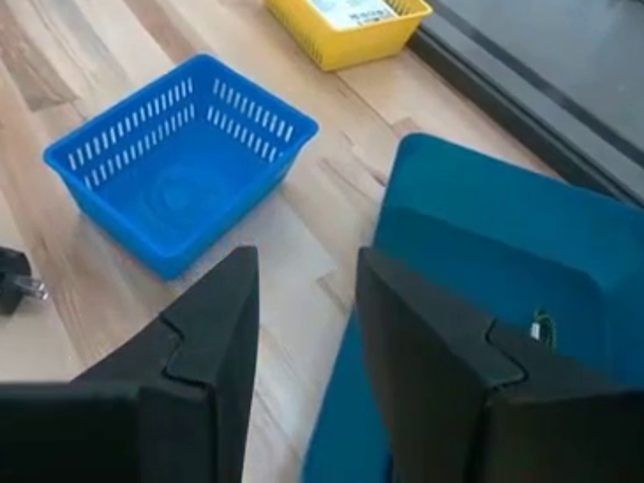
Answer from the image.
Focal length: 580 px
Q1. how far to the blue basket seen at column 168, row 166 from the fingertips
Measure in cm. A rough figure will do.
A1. 33 cm

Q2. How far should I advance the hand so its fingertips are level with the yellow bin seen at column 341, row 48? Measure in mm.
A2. 420 mm

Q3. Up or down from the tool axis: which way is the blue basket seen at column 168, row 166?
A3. down

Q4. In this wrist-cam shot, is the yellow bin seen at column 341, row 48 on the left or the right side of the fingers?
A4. right

